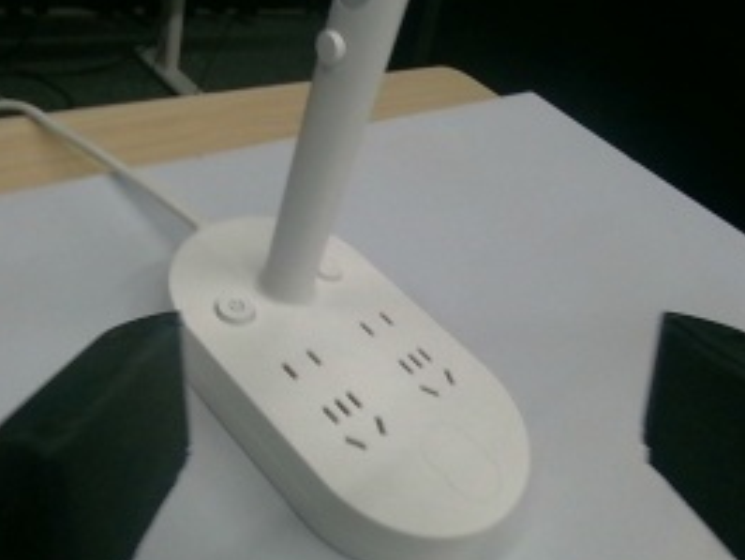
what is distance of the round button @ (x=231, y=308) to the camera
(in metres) I'd say 0.248 metres.
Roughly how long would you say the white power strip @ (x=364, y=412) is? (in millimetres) Probably 172 millimetres.
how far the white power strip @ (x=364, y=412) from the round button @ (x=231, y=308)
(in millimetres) That's roughly 68 millimetres.
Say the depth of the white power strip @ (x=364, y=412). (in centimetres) 23.3 centimetres.
